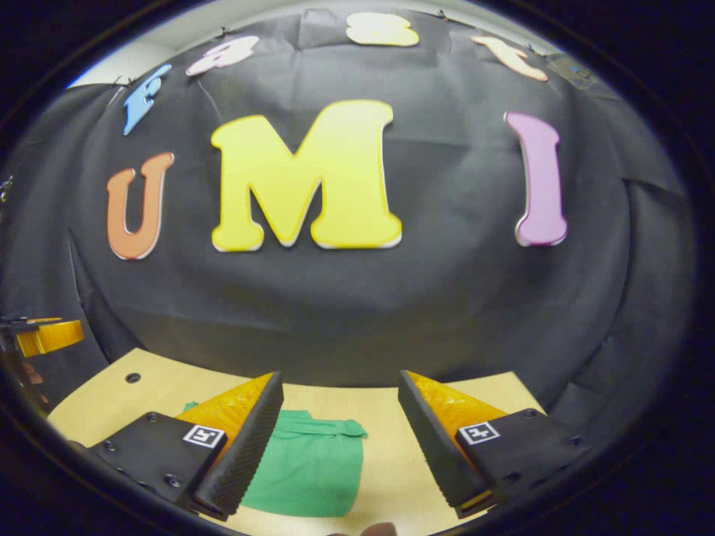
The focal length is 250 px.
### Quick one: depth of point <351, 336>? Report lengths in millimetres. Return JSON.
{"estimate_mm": 428}

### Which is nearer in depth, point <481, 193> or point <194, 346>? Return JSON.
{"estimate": "point <481, 193>"}

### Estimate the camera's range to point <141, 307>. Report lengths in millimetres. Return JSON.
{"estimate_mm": 419}

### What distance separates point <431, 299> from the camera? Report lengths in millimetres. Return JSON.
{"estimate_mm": 399}

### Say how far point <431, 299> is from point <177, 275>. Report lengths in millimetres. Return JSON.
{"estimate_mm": 518}

